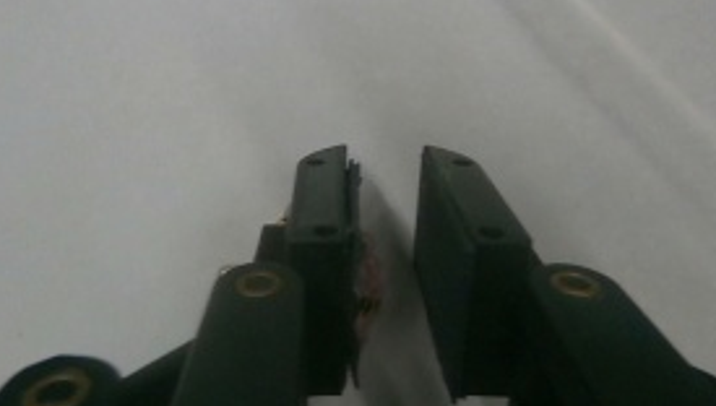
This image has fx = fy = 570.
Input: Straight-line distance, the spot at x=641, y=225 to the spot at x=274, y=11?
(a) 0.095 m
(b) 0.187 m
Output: (a)
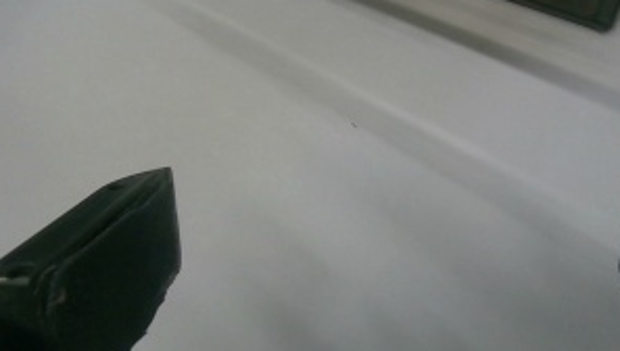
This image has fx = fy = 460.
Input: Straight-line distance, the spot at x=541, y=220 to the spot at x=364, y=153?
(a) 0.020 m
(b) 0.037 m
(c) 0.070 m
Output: (c)
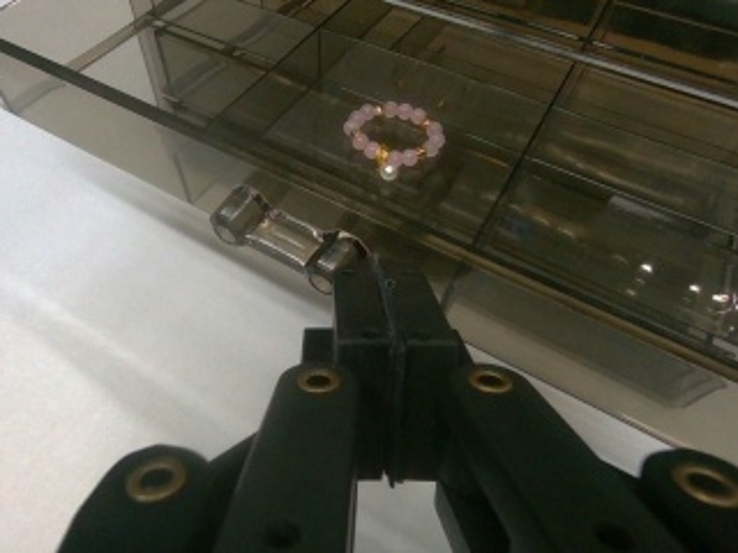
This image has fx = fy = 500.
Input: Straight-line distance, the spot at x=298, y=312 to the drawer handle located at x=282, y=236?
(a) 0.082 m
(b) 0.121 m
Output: (a)
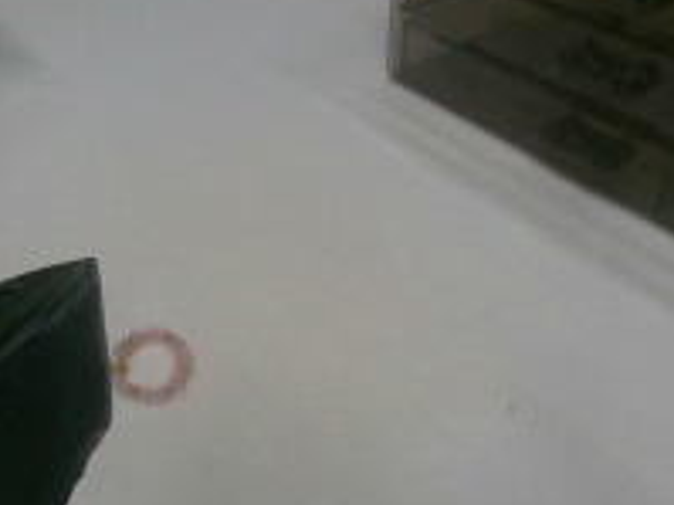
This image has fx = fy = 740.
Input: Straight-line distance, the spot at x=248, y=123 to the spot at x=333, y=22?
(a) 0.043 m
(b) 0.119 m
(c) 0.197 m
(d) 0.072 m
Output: (b)
